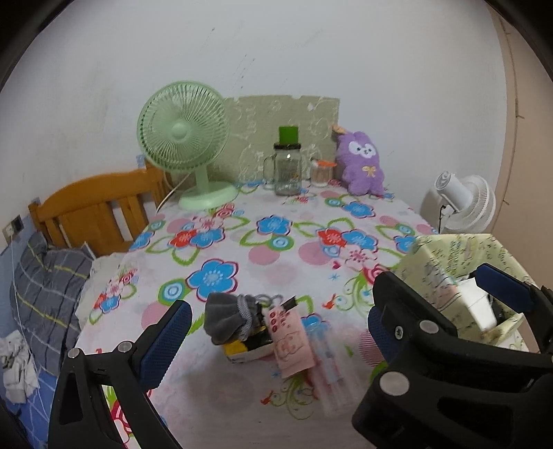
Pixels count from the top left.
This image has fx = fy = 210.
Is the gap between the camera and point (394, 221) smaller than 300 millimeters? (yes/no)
No.
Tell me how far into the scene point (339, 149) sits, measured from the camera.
58.2 centimeters from the camera.
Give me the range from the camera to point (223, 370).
About 19.3 centimeters from the camera.
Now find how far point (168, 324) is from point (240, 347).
Straight line: 13.2 centimeters.
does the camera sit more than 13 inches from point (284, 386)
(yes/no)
No.
